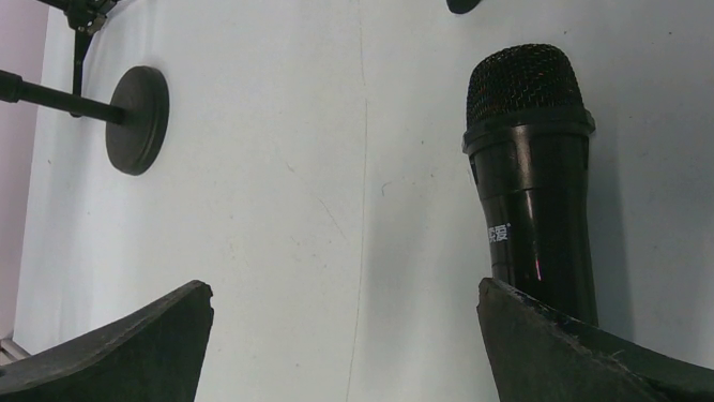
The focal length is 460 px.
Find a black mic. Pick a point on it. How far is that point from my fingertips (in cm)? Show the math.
Where the fingertips would meet: pixel (344, 286), depth ≈ 14.9 cm
Black mic: pixel (530, 121), depth ≈ 16.6 cm
Forward = object depth - fingertip depth = 16.6 - 14.9 = 1.7 cm
Right of the fingertips ≈ 6.7 cm
Down from the fingertips ≈ -5.7 cm
Straight-line distance = √(forward² + right² + down²) = √(1.7² + 6.7² + (-5.7)²) = 9.0 cm
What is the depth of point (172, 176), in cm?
42.2
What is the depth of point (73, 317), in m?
0.55
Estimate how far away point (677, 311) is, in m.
0.17
